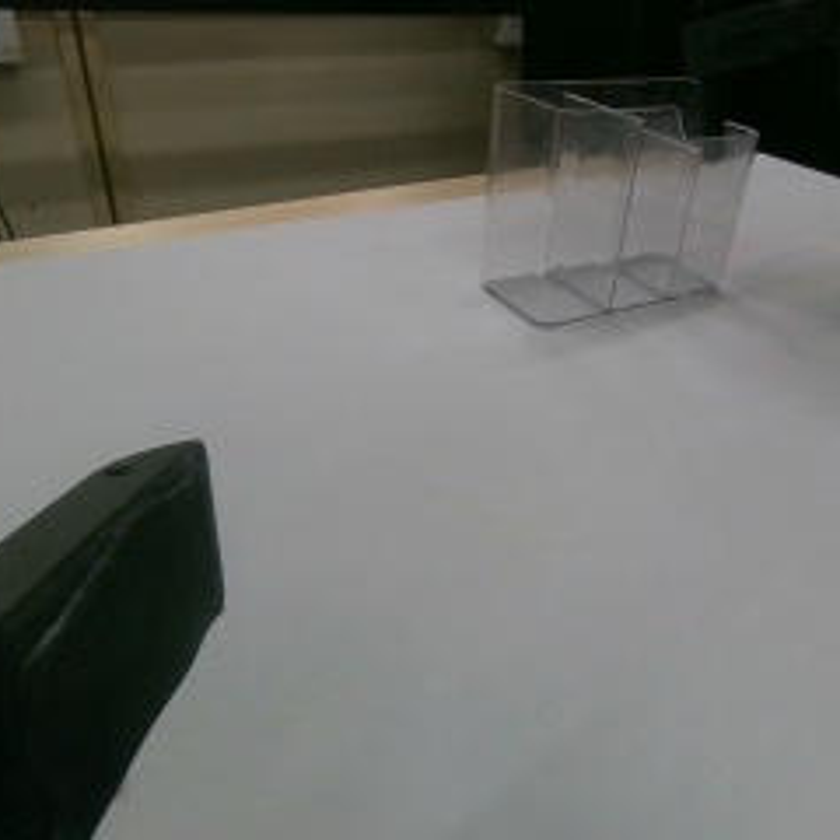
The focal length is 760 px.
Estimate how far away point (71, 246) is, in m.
0.461
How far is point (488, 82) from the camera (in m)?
1.761
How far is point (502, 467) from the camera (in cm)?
27.1
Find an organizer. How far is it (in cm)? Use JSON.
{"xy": [614, 187], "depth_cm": 34.2}
